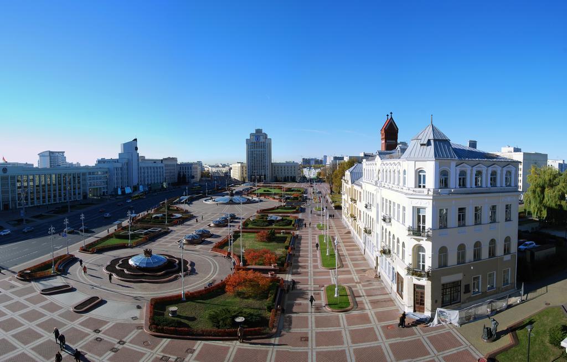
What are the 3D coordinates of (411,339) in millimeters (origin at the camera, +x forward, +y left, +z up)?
(23875, -9478, -11761)

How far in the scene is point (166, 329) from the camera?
81.5 feet

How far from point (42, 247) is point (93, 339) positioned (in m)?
35.3

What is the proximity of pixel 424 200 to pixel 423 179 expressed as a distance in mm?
1939

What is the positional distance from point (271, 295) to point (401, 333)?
39.6 ft

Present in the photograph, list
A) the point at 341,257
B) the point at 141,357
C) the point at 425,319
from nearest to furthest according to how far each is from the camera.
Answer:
the point at 141,357 < the point at 425,319 < the point at 341,257

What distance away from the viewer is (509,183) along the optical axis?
29.8m

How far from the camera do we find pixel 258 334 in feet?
80.8

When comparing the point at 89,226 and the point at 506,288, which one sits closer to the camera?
the point at 506,288

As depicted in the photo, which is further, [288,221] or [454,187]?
[288,221]

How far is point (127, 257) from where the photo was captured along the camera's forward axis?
4444 centimetres

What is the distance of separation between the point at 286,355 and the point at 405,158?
1882 centimetres

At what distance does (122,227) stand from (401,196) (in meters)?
56.1

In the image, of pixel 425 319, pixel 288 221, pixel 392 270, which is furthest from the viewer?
pixel 288 221

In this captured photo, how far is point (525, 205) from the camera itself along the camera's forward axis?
5812 cm

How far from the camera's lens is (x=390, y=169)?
109 ft

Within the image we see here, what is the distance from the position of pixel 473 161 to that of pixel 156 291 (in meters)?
33.0

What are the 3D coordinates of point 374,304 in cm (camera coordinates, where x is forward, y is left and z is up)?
(3006, -847, -1160)

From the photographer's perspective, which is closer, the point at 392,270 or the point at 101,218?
the point at 392,270

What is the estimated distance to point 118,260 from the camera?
142 feet

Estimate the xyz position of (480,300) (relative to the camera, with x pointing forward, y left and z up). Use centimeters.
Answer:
(2909, -1781, -1082)

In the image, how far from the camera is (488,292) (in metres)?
29.6

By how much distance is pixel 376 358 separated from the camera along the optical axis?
21.7 meters
